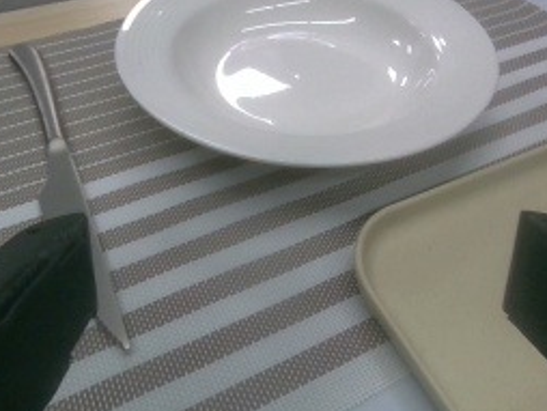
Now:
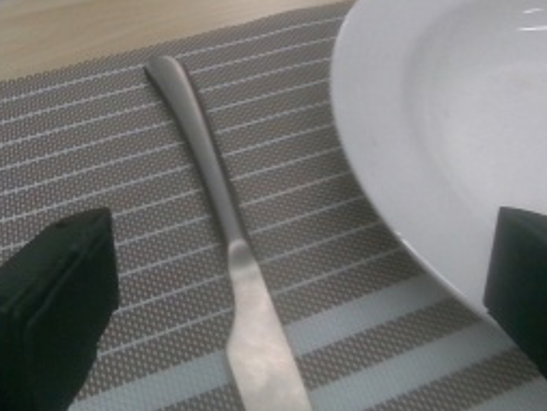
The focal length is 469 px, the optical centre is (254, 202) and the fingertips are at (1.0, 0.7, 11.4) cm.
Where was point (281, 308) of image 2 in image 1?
[83, 175]
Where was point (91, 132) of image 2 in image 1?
out of view
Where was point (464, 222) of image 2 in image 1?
[213, 114]
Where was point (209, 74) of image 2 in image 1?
[55, 56]
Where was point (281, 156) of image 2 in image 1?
[98, 97]
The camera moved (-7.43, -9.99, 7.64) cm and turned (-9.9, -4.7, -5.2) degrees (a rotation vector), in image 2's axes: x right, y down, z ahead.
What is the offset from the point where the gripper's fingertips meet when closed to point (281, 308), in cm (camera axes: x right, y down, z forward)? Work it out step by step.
In image 1: (83, 175)
Lens distortion: small
With the camera's turn undone = (83, 175) rotated by (9.9, 4.7, 5.2) degrees = (128, 80)
Shift in y = 80 - 308 = -228 px
Pixels from centre = 80 - 202 = -122 px
Depth = (focal length * move down - pixels from centre * move ahead) / shift = (469 * (-9.99) - (-122) * 7.64) / (-228) = (-4685.31 - (-932.08)) / (-228) = -3753.23 / (-228) = 16.5 cm
Right of the camera = (x - centre x) * depth / focal length = (281 - 254) * 16.5 / 469 = 0.9 cm
Down from the camera = (y - centre y) * depth / focal length = (308 - 202) * 16.5 / 469 = 3.7 cm
Offset = (right, down, depth) - fingertips = (0.9, 3.7, 16.5) - (1.0, 0.7, 11.4) = (-0.1, 3.0, 5.1) cm
Between the fingers? no
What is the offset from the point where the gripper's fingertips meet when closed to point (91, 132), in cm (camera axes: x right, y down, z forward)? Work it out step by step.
In image 1: out of view, so can't triangulate
Depth by eye ~ 20.3 cm
Right of the camera = (x - centre x) * depth / focal length = (91 - 254) * 20.3 / 469 = -7.1 cm
Down from the camera = (y - centre y) * depth / focal length = (132 - 202) * 20.3 / 469 = -3.0 cm
Offset = (right, down, depth) - fingertips = (-7.1, -3.0, 20.3) - (1.0, 0.7, 11.4) = (-8.1, -3.7, 8.9) cm
Between the fingers? no
